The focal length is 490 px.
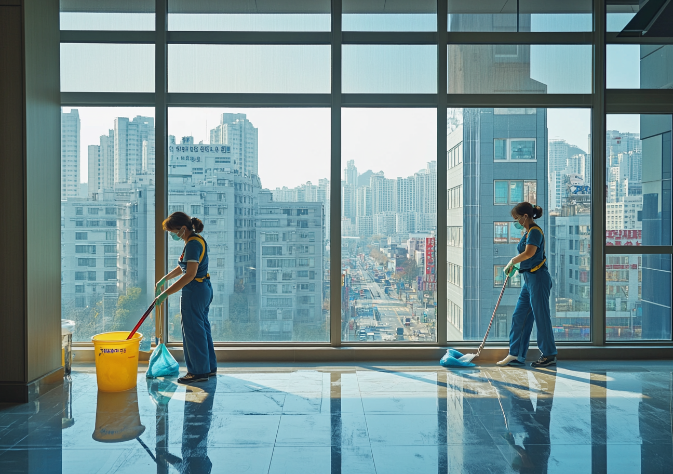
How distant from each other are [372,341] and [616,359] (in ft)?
7.25

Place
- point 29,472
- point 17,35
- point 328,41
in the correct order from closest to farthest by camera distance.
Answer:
point 29,472
point 17,35
point 328,41

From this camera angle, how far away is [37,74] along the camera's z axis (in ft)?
11.5

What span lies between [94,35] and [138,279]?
2.21 metres

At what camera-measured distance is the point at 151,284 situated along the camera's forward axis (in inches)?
175

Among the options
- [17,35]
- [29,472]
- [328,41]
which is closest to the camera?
[29,472]

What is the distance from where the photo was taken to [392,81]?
4465 mm

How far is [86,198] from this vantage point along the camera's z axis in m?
4.43

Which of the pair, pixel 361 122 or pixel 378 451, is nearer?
pixel 378 451

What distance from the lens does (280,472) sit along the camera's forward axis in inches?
89.5

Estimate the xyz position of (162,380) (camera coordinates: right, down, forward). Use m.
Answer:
(-1.34, 1.10, 3.77)

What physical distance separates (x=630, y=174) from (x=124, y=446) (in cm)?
468

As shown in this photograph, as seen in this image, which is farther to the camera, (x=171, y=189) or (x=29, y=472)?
(x=171, y=189)

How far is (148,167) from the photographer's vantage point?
445 cm

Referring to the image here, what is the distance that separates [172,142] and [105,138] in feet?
1.95

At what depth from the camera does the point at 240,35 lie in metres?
4.43

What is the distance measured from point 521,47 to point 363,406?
3501 mm

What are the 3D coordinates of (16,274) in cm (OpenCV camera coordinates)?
(-218, 26, 336)

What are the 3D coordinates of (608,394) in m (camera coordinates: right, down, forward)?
(1.89, 1.09, 3.42)

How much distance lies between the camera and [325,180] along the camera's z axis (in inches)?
178

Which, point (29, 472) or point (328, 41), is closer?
point (29, 472)

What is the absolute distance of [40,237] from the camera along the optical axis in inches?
139

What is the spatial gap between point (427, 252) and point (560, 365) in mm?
1484
